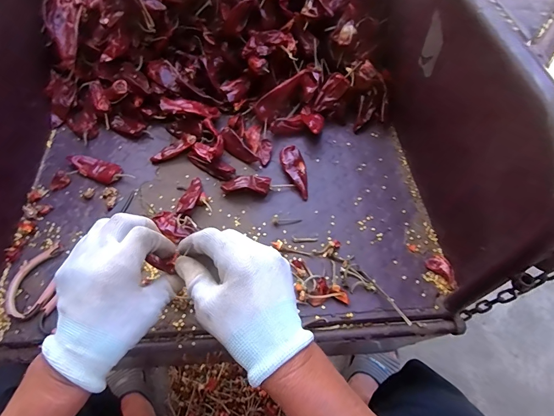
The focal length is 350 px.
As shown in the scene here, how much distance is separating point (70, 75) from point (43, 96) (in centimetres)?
5.6

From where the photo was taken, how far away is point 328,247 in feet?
1.41

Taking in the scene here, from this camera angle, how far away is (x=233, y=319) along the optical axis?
10.15 inches

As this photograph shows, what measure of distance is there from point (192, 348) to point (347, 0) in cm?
53.3

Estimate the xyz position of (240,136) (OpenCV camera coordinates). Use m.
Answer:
(-0.055, -0.107, 0.516)

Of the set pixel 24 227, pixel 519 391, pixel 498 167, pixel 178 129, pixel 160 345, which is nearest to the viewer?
pixel 498 167

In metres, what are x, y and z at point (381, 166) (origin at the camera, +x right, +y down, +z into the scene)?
(0.147, -0.058, 0.504)

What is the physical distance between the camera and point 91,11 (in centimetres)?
51.2

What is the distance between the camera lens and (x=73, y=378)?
252 mm

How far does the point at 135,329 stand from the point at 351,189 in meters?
0.32

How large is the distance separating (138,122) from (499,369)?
86.4 centimetres

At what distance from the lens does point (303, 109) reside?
0.54 m

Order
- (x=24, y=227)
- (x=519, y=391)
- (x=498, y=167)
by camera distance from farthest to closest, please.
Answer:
1. (x=519, y=391)
2. (x=24, y=227)
3. (x=498, y=167)

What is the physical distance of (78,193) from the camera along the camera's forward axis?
1.558ft

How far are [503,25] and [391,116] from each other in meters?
0.25

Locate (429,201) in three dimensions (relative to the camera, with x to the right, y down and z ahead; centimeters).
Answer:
(19.7, -0.8, 46.8)

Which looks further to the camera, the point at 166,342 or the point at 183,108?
the point at 183,108

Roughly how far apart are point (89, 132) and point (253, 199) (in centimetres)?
28.6

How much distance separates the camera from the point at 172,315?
38.8 centimetres

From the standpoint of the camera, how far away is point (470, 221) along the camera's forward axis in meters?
0.39

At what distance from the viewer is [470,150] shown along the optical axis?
1.236 feet

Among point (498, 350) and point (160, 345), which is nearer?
point (160, 345)
